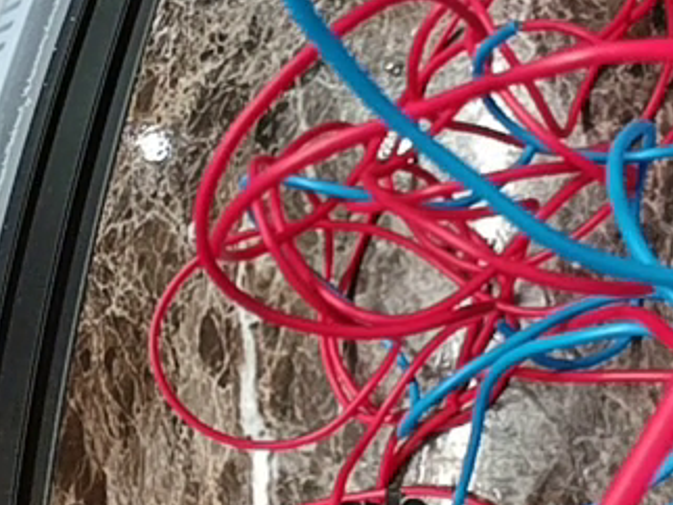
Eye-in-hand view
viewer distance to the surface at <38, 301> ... 21.8 centimeters
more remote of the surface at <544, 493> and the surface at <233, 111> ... the surface at <233, 111>
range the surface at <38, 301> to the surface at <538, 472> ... 16.4 centimeters
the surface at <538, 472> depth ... 12.3 centimeters
